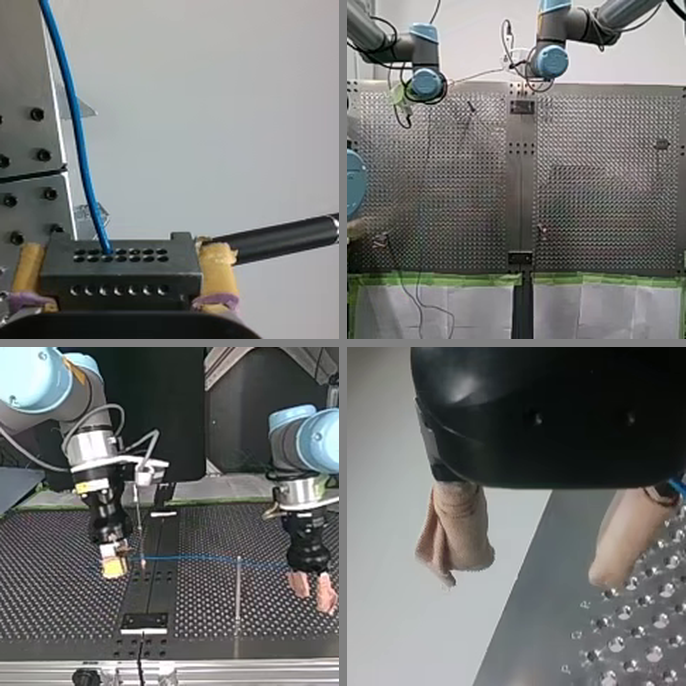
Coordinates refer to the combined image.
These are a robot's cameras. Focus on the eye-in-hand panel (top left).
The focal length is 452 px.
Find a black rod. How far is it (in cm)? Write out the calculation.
Pixel: (327, 226)
Edge pixels: (323, 216), (329, 244)
Apparent span = √((329 - 323)² + (244 - 216)²) = 29 px
True span ≈ 2.8 cm
Depth = focal length × true span / apparent span = 452 × 2.8 / 29 = 43.6 cm
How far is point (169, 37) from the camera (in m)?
0.371
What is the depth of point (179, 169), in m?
0.400
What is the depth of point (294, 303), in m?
0.452
